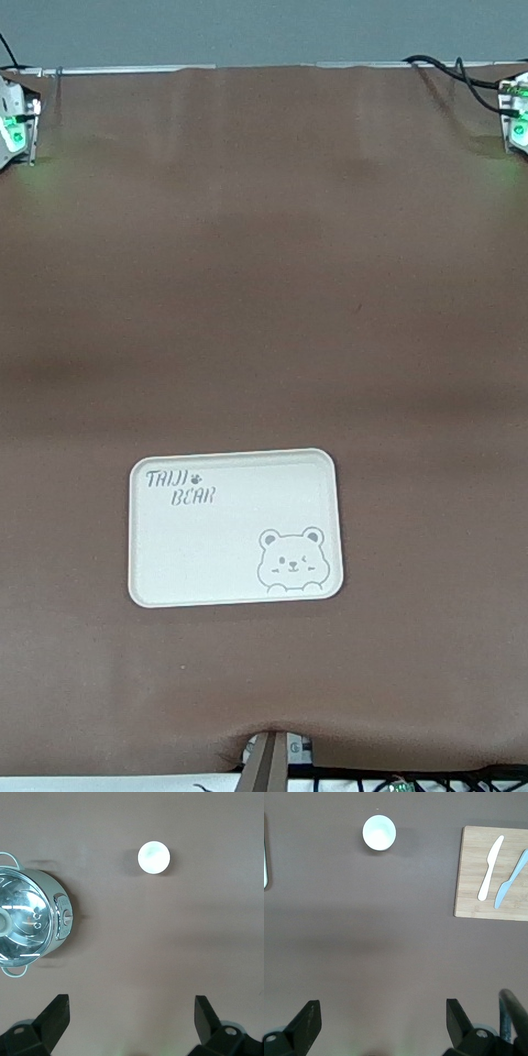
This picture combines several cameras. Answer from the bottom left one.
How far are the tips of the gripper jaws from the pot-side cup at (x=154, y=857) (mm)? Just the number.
433

